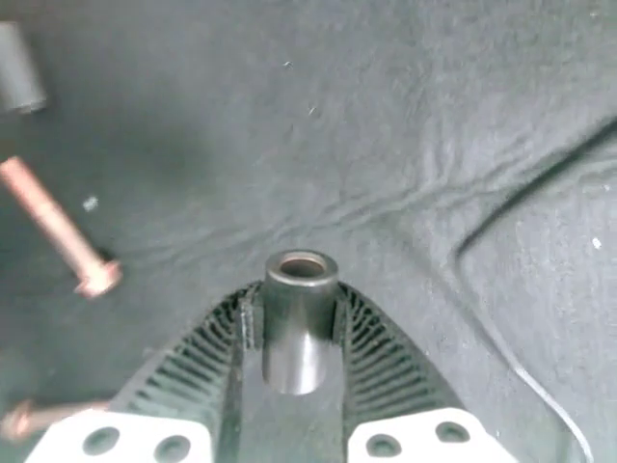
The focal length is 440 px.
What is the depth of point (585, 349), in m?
0.216
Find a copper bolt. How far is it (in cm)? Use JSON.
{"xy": [99, 275], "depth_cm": 21.6}
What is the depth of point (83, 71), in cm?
20.8
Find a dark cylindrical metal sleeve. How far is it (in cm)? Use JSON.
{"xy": [301, 284], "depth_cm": 11.1}
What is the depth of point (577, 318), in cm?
21.2
